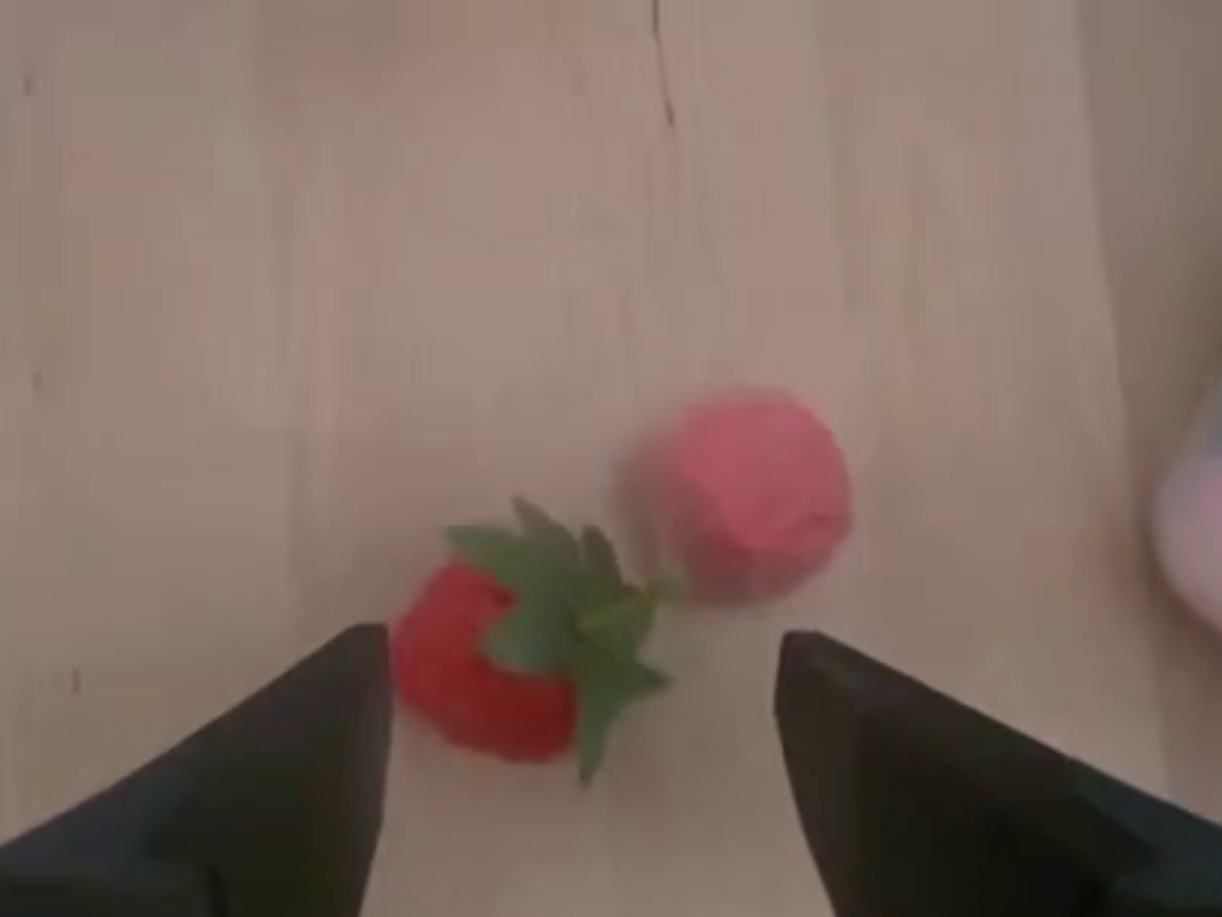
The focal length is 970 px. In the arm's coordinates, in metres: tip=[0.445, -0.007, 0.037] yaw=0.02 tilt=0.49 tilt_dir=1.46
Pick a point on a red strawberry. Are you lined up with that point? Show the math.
Red strawberry: at (503, 658)
Going straight down, the gripper lands at: (556, 692)
Error right in the image: about -0.007 m
Error up in the image: about 0.004 m
Image right, in the arm's axes = (cos(yaw), sin(yaw)) = (cos(0.02), sin(0.02)) = (1.000, 0.020)
Image up, in the arm's axes = (-sin(yaw), cos(yaw)) = (-0.020, 1.000)
Move = error right * image right + error up * image up = -0.007 * (1.000, 0.020) + 0.004 * (-0.020, 1.000) = (-0.007, 0.004) m
Target = tip + move = (0.445, -0.007) + (-0.007, 0.004) = (0.438, -0.003) m
Length of the move = sqrt((-0.007)^2 + 0.004^2) = 0.008 m
Lined up (within 0.02 m)? 0.008 < 0.02, so yes
